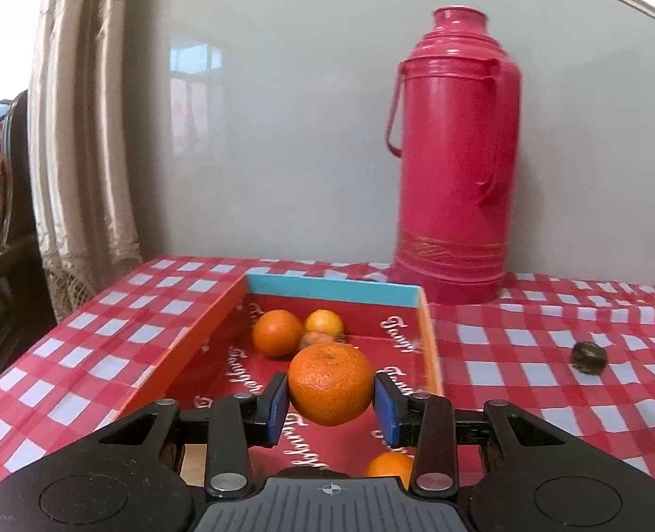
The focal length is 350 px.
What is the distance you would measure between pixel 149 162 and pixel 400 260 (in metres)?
0.477

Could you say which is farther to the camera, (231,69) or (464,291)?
(231,69)

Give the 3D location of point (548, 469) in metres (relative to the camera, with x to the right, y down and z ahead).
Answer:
(0.047, 0.041, 0.053)

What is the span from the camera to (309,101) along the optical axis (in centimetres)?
49.3

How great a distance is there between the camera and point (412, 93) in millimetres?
354

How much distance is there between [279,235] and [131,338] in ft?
1.006

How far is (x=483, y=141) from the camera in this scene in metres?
0.320

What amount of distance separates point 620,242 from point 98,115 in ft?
3.036

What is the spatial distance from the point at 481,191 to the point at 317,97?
0.290 metres

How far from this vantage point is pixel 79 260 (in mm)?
486

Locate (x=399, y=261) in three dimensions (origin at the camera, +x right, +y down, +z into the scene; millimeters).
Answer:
(90, -6, 432)

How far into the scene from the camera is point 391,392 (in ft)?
0.375

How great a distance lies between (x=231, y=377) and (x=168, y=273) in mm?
280

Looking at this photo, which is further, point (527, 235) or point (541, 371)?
point (527, 235)

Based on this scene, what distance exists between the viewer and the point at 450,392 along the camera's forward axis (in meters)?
0.256

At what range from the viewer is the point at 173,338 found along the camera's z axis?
32.7 centimetres

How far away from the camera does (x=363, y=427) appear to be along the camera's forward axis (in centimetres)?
22.3

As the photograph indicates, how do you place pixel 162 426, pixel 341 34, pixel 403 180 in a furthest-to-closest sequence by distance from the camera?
pixel 341 34 → pixel 403 180 → pixel 162 426

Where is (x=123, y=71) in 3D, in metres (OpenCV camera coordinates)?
(-0.388, -0.383, 0.513)

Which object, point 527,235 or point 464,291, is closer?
point 464,291

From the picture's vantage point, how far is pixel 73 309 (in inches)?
19.69

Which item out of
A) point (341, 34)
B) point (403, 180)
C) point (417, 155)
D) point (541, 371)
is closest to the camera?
point (541, 371)

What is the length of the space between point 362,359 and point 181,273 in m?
0.416
